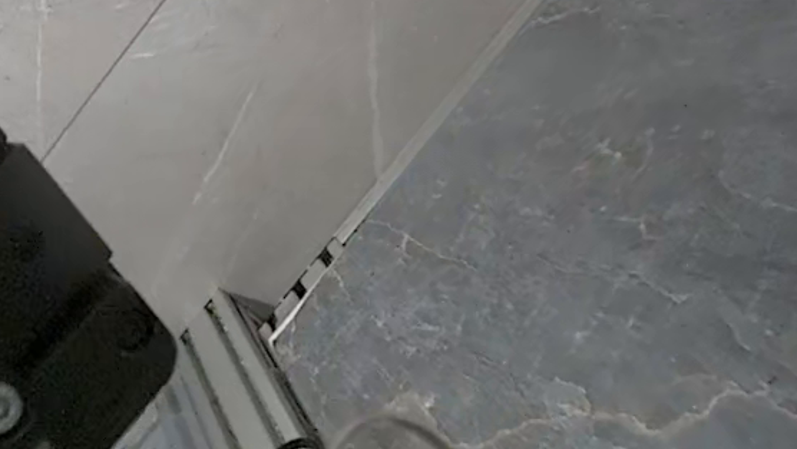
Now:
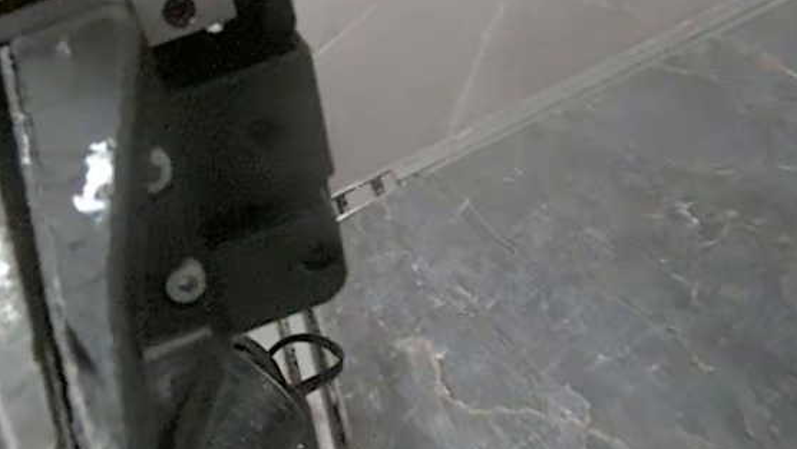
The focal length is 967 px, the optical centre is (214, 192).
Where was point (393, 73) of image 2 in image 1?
[299, 145]
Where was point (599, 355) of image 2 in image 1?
[576, 333]
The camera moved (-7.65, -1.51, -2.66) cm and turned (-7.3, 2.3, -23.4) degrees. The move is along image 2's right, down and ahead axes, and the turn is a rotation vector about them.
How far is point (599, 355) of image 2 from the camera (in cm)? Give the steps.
Match in image 1: (576, 333)
Lens distortion: small, but non-square pixels can throw off triangulation
Estimated depth ≈ 52.5 cm
